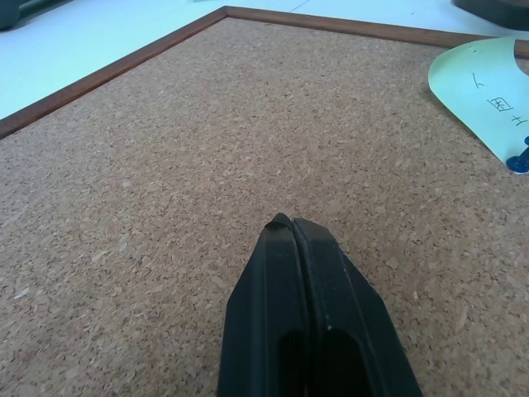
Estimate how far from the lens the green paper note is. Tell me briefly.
Roughly 6.0 in.
